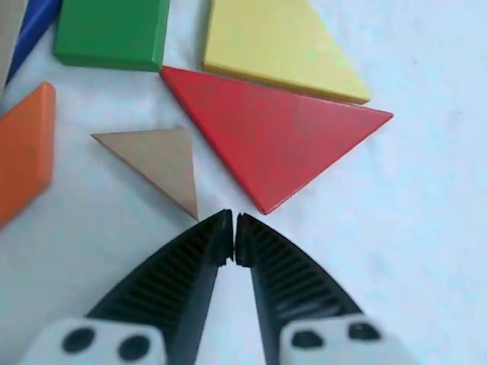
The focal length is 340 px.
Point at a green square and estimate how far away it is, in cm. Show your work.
Position in the image: (114, 34)
Endpoints: (57, 28), (165, 36)
Span in the image = √((165 - 57)² + (36 - 28)²) = 108 px
Physical span ≈ 3.8 cm
Depth = focal length · physical span / span in the image = 340 · 3.8 / 108 = 12.0 cm
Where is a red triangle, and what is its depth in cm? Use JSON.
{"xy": [270, 133], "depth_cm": 13.9}
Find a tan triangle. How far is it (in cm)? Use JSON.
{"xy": [155, 160], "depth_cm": 13.1}
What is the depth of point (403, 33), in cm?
15.3
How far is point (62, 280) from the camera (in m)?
0.13
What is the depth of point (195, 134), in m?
0.14
